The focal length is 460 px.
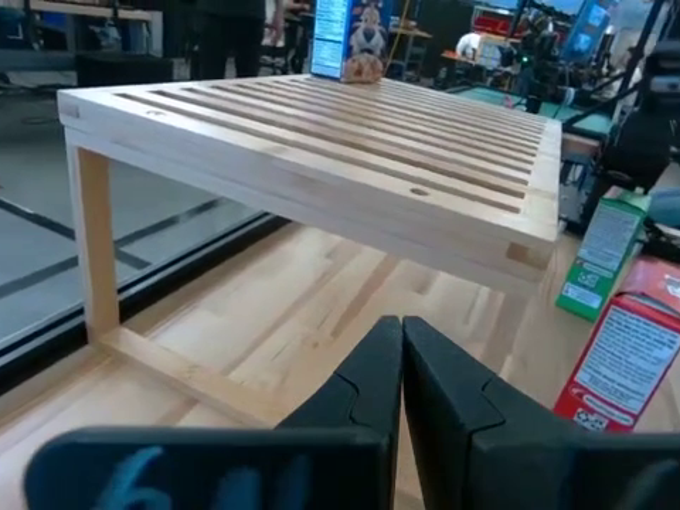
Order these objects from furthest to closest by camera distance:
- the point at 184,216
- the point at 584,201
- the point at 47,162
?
the point at 47,162 > the point at 184,216 > the point at 584,201

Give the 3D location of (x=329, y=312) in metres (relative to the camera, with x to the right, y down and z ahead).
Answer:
(-0.009, 0.049, 0.393)

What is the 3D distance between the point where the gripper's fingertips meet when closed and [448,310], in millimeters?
328

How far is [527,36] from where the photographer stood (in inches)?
64.30

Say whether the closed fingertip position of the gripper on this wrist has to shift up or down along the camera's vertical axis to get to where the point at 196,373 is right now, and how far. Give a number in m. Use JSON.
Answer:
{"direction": "down", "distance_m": 0.056}

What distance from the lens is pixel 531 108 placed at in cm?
159.8

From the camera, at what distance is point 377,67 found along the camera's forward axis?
0.475 meters

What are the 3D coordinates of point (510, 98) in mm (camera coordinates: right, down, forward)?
(643, -589, 1693)

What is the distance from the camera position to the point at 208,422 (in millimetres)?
276

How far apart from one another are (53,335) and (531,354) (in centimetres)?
35.8

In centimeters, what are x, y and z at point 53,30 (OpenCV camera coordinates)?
(-200.7, -157.5, 331.1)

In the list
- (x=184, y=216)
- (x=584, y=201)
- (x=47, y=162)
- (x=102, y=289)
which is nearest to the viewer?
(x=102, y=289)

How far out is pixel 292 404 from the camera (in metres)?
0.294

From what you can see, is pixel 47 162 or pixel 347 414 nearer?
pixel 347 414

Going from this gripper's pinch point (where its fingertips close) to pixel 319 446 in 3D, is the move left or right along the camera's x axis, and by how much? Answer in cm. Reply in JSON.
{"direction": "left", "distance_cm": 1.8}

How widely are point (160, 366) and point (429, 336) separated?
25.4cm

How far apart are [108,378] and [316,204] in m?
0.193

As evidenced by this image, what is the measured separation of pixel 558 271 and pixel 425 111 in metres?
0.287

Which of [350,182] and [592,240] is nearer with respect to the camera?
[350,182]

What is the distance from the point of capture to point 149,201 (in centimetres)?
249.0

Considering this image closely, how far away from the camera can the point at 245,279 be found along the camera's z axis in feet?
1.382

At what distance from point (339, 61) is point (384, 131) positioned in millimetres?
182

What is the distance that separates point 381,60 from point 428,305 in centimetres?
25.8

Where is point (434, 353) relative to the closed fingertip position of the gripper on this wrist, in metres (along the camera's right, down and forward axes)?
(0.001, -0.002, -0.026)

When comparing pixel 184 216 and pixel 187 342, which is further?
pixel 184 216

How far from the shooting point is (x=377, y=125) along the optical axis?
29.4 cm

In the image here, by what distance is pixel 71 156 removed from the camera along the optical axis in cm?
25.9
